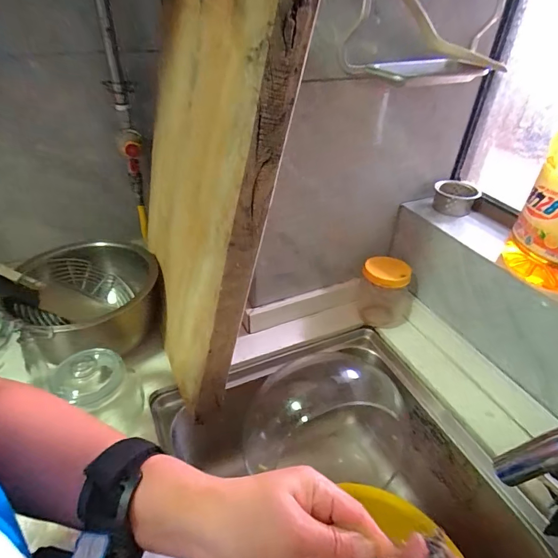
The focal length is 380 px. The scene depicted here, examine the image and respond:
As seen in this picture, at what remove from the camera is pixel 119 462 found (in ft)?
0.855

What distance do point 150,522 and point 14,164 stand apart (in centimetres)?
69.4

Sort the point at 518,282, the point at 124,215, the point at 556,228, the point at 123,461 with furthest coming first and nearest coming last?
the point at 124,215 > the point at 518,282 > the point at 556,228 > the point at 123,461

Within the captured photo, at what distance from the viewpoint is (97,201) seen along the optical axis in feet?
2.522

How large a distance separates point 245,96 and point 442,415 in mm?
546

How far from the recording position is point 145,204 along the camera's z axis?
0.761m

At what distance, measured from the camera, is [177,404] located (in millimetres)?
611

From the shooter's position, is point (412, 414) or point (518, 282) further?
point (412, 414)

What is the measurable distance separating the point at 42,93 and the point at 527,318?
2.834 feet

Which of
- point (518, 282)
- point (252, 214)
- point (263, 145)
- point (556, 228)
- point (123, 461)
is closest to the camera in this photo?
point (123, 461)

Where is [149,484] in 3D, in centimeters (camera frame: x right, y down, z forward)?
(-8.6, 13.7, 25.4)

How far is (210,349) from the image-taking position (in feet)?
1.498

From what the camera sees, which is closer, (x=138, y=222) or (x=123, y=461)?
(x=123, y=461)

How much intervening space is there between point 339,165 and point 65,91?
0.497 meters

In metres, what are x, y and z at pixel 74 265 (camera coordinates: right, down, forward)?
(-0.363, -0.024, 0.678)

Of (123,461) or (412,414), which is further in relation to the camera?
(412,414)

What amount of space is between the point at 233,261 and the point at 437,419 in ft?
1.442

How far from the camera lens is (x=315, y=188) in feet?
1.967

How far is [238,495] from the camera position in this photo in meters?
0.242

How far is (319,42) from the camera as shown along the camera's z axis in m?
0.472

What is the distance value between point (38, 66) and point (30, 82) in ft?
0.098

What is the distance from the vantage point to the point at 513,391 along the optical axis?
0.574 metres

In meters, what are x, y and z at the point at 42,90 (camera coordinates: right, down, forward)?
(-0.407, -0.325, 0.657)
